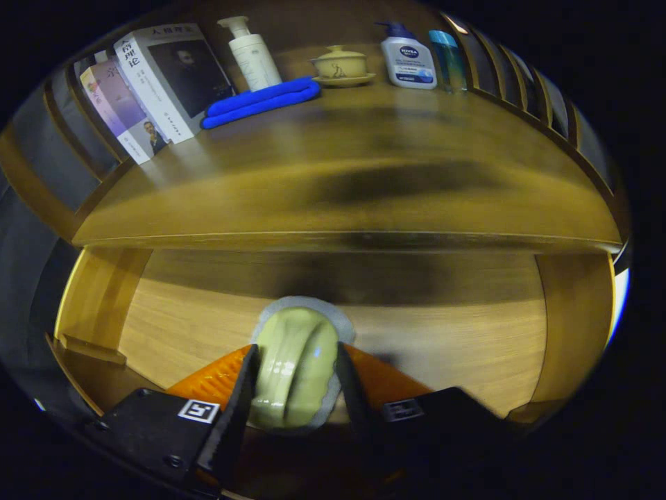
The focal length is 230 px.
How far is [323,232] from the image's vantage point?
3.01 inches

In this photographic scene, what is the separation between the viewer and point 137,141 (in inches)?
6.61

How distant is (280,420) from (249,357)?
0.153 ft

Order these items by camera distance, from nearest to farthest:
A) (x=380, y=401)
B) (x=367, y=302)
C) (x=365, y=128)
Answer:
(x=380, y=401)
(x=365, y=128)
(x=367, y=302)

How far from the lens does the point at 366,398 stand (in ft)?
0.235

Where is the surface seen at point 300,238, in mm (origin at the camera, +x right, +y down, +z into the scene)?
(-11, -5, 79)

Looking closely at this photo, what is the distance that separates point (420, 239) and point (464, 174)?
48 mm

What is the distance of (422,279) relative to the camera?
179 millimetres

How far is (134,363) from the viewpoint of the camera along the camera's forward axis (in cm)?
15.3

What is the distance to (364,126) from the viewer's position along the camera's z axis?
0.124 metres

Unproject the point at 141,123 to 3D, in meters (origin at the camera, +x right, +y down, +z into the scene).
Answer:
(-0.229, -0.193, 0.162)

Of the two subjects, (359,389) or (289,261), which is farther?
(289,261)

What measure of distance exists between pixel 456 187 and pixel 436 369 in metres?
0.142

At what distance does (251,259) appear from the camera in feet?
0.702

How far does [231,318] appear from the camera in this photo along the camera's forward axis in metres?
0.179

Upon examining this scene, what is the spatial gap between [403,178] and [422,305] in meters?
0.121

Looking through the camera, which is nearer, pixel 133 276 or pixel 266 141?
pixel 266 141
